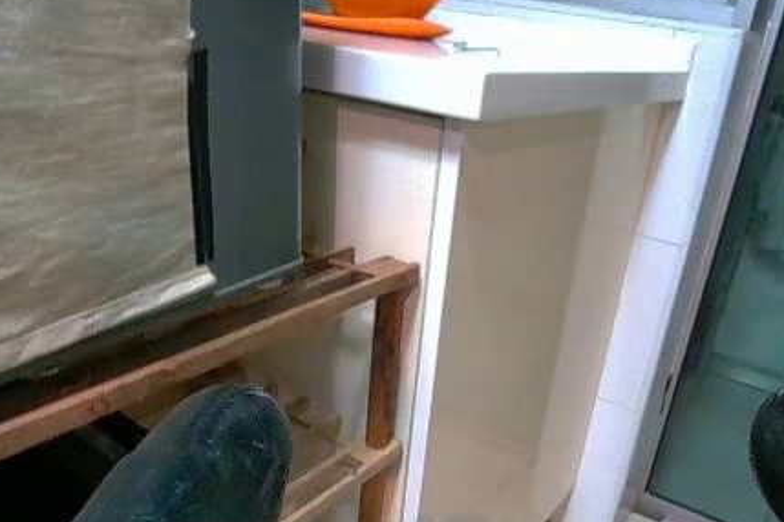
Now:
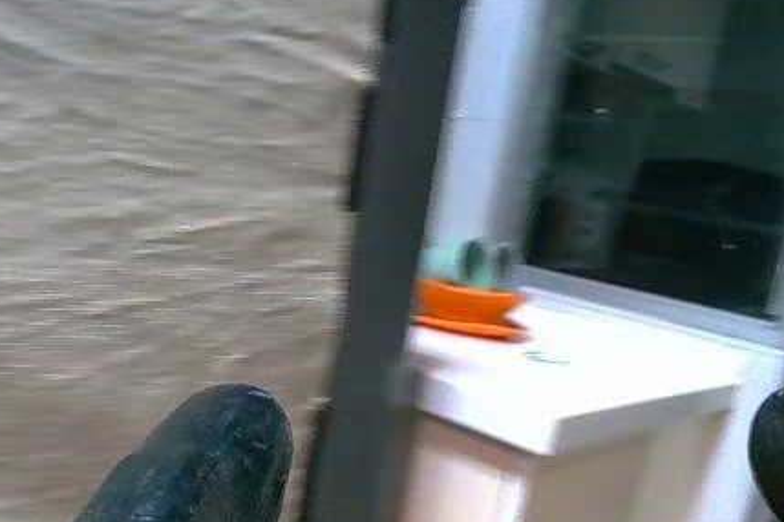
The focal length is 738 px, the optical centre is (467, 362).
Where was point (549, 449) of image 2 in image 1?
[480, 114]
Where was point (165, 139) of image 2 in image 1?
out of view
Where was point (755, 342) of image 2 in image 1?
[706, 22]
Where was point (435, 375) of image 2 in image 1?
[346, 48]
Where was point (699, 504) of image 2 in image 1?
[649, 211]
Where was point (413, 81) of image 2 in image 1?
out of view
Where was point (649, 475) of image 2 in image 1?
[596, 174]
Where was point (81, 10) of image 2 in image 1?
out of view
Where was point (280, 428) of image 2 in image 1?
on the gripper
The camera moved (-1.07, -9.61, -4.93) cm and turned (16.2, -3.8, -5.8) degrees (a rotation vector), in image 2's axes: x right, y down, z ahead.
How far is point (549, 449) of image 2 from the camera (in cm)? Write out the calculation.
In image 1: (480, 114)
Lens distortion: small
Corrected for the turn = (480, 114) rotated by (-16.2, 3.8, 5.8) degrees = (541, 335)
Shift in y = 335 - 449 = -114 px
Pixels from centre = 335 - 362 = -27 px
Depth = (focal length * move down - pixels from centre * move ahead) / shift = (738 * (-9.61) - (-27) * (-4.93)) / (-114) = (-7092.18 - 133.11) / (-114) = -7225.29 / (-114) = 63.4 cm
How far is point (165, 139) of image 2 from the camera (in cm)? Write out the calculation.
In image 1: out of view, so can't triangulate
Depth by eye ≈ 35.1 cm
